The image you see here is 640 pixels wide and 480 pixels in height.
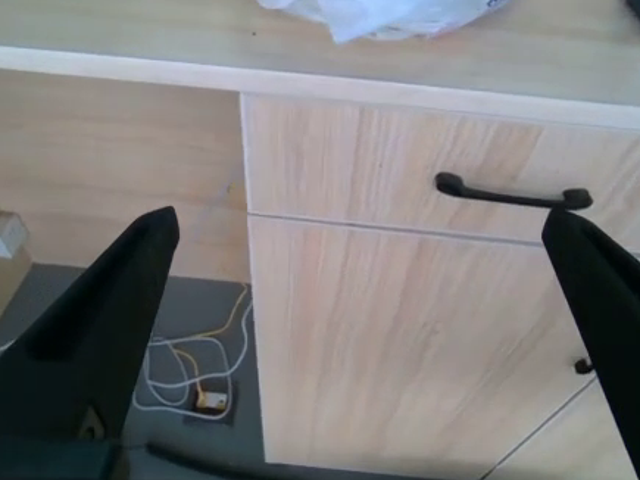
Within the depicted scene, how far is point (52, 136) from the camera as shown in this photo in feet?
3.435

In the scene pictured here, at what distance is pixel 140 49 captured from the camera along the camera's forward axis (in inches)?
14.19

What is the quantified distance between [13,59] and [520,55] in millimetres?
374

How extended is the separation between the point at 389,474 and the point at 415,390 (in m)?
0.426

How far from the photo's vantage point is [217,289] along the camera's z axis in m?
1.344

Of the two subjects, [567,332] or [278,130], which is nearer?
[278,130]

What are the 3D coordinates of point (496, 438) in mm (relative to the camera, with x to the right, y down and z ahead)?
(299, 335, 830)

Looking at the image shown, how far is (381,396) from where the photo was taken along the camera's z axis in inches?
29.01

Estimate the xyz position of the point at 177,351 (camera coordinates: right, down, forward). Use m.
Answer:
(-0.352, 0.278, 1.241)

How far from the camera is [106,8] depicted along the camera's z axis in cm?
40.4

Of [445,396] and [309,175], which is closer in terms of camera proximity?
[309,175]

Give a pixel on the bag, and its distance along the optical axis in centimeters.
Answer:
(372, 2), 31.4 centimeters

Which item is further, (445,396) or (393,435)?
(393,435)

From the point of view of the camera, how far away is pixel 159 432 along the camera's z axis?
1.135 metres

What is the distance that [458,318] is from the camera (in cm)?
56.1

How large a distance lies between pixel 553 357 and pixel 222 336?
0.851 metres

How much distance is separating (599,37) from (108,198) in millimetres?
1052

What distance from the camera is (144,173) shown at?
3.608 feet
